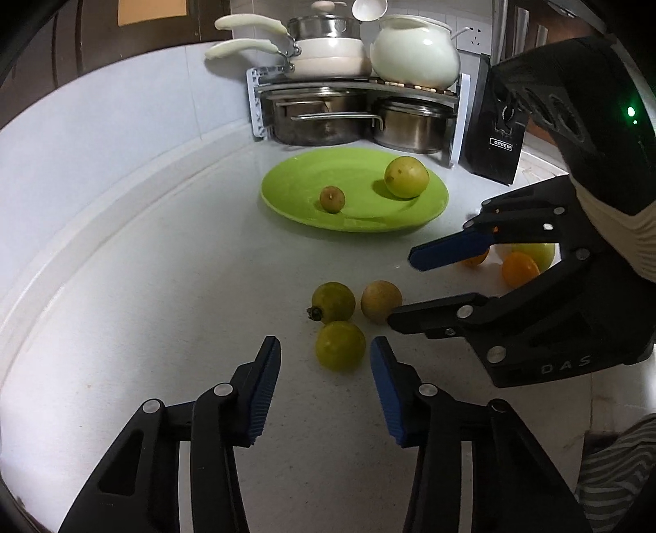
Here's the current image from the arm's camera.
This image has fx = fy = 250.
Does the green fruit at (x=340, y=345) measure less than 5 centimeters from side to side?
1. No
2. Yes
2.
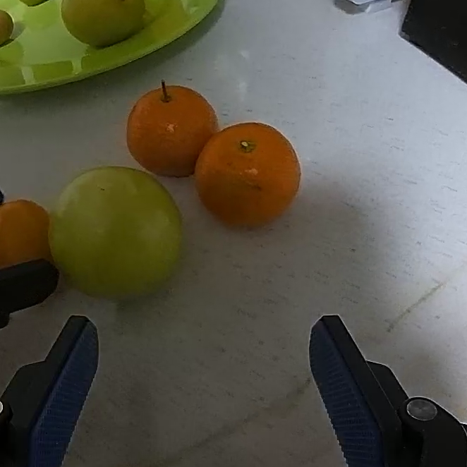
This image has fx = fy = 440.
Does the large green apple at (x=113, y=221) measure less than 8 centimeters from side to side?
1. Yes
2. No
1.
